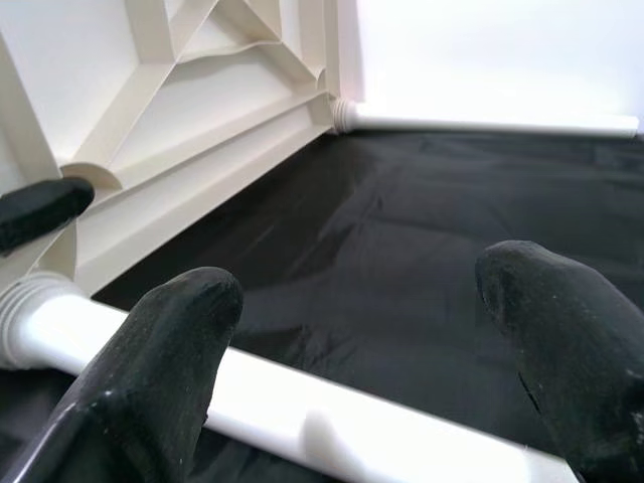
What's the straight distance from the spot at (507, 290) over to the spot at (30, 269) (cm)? 24
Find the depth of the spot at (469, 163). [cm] 47
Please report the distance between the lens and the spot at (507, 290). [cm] 9
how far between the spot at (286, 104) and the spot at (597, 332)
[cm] 52
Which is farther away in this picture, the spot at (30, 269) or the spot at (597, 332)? spot at (30, 269)
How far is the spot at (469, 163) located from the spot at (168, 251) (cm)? 34
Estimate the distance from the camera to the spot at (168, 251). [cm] 31
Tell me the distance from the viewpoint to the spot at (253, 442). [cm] 16
